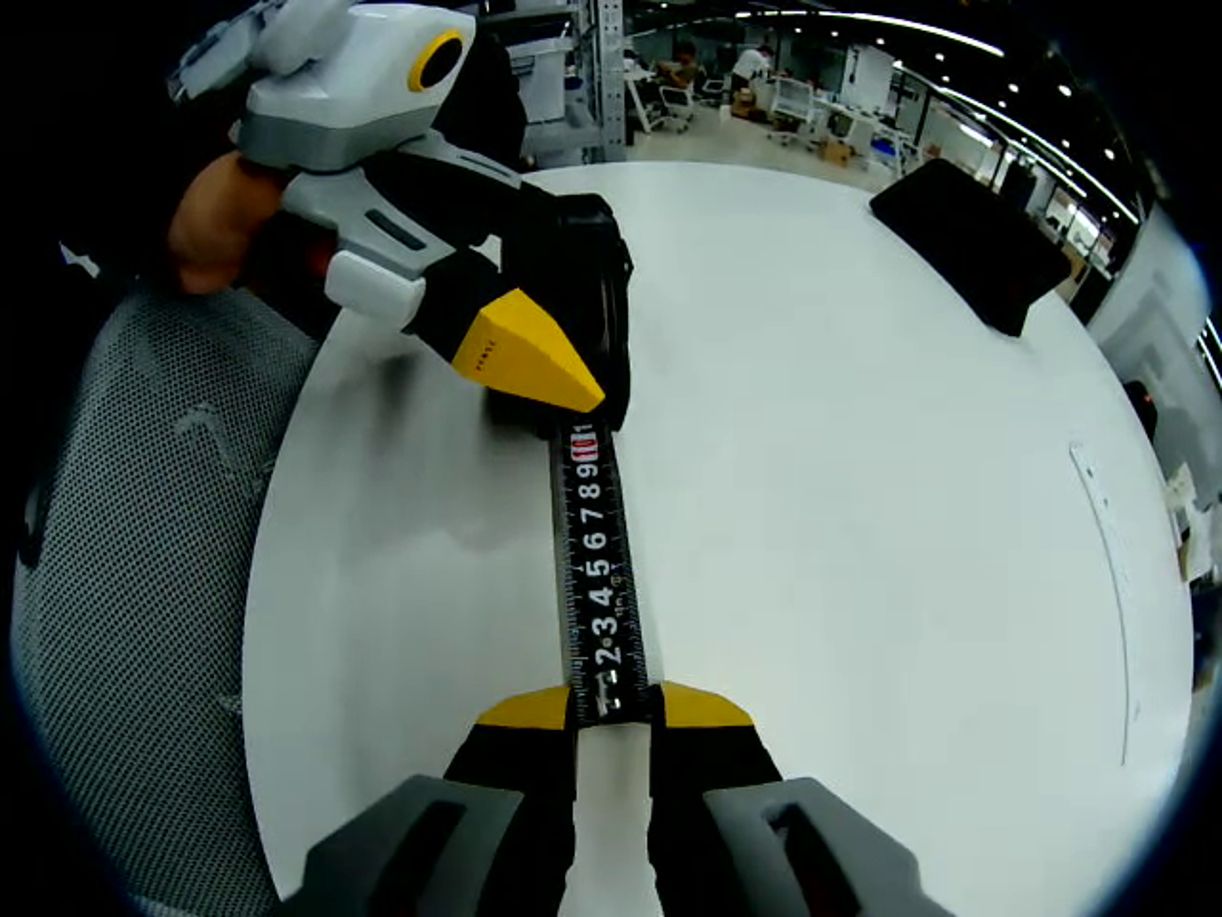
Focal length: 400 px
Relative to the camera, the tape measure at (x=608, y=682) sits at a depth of 0.105 meters.
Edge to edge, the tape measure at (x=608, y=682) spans 0.022 meters.
